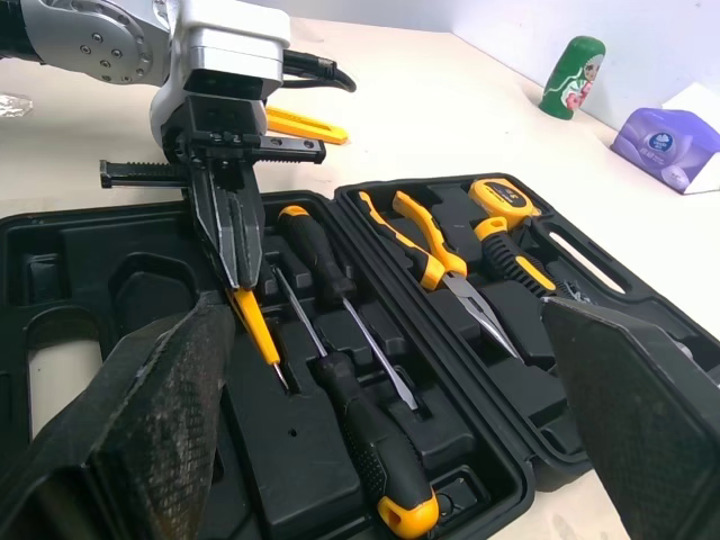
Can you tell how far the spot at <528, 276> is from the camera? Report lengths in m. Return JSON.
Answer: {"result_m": 0.292}
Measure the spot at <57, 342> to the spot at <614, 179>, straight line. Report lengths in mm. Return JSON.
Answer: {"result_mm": 580}
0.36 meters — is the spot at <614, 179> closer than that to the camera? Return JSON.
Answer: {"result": false}
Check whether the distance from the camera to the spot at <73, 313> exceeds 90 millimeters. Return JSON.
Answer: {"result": true}
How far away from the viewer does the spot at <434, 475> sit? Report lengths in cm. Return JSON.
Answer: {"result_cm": 19.5}
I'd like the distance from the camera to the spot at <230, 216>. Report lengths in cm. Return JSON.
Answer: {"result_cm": 23.0}
